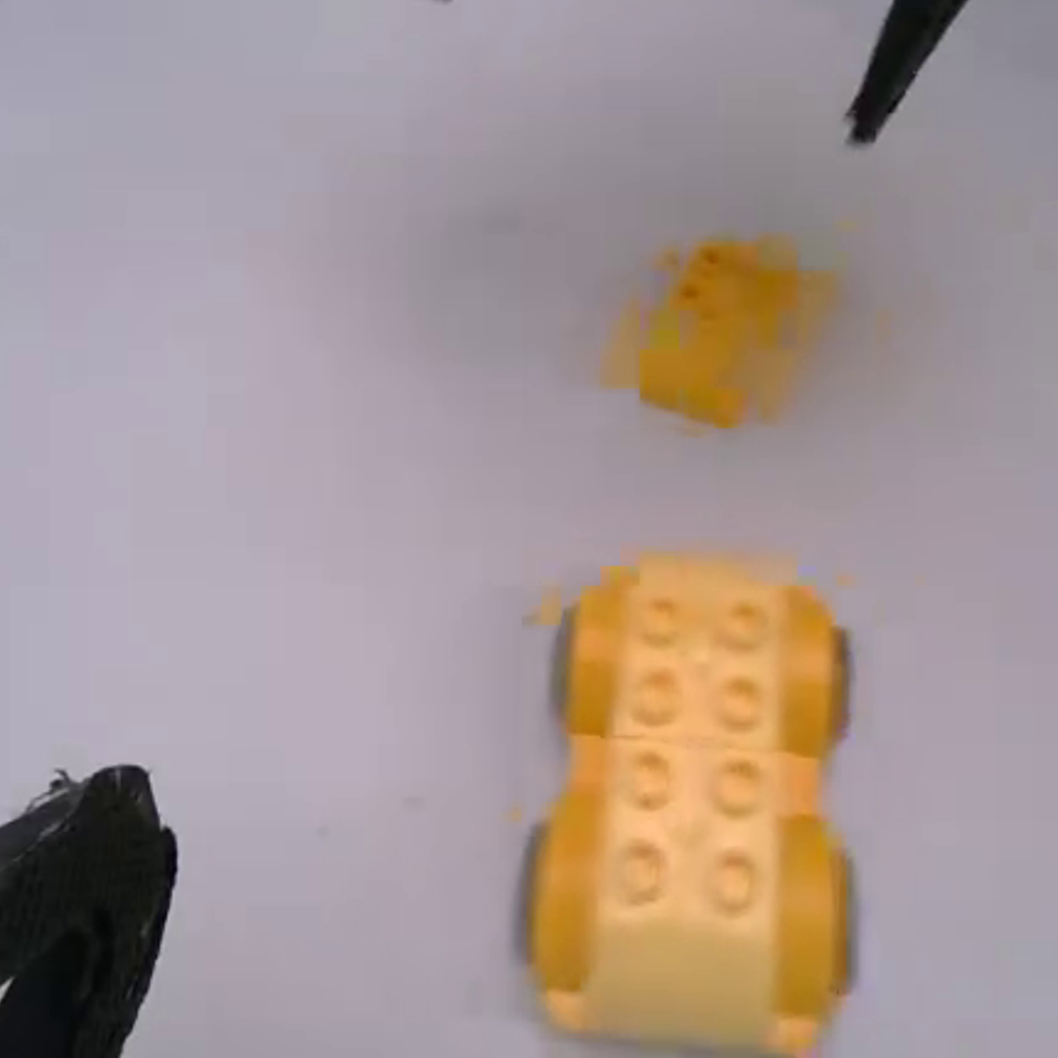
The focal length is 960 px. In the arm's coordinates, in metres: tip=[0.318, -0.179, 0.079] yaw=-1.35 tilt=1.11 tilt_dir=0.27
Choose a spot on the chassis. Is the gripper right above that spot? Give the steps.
Chassis: pixel (697, 825)
Where the gripper would land: (676, 979)
Offset right in the picture ≈ 0.004 m
Offset up in the picture ≈ 0.024 m
Picture right, in the arm's axes = (cos(yaw), sin(yaw)) = (cos(-1.35), sin(-1.35)) = (0.219, -0.976)
Picture up, in the arm's axes = (-sin(yaw), cos(yaw)) = (0.976, 0.219)
Move = offset right × picture right + offset up × picture up = 0.004 × (0.219, -0.976) + 0.024 × (0.976, 0.219) = (0.024, 0.001) m
New position = tip + move = (0.318, -0.179) + (0.024, 0.001) = (0.342, -0.178) m
Distance to move = √(0.024² + 0.001²) = 0.024 m
Lined up (within 0.02 m)? 0.024 ≥ 0.02, so no
